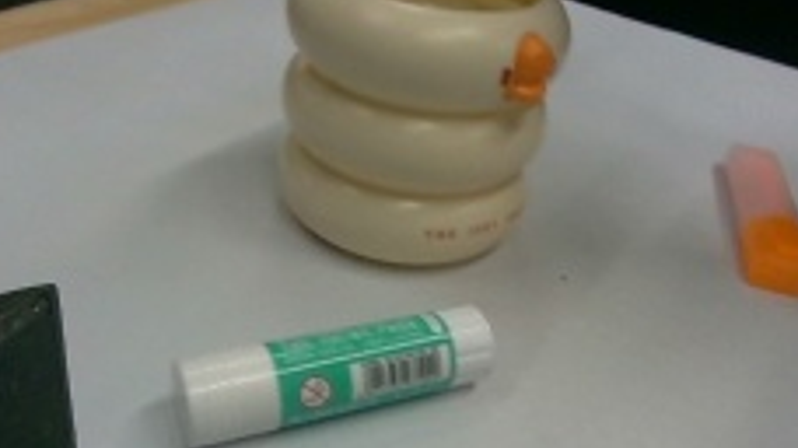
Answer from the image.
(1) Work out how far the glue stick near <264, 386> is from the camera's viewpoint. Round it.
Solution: 21 cm.
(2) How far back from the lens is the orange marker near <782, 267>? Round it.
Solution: 31 cm.
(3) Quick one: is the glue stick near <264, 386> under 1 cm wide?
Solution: Nope.
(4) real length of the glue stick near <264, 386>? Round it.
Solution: 10 cm.
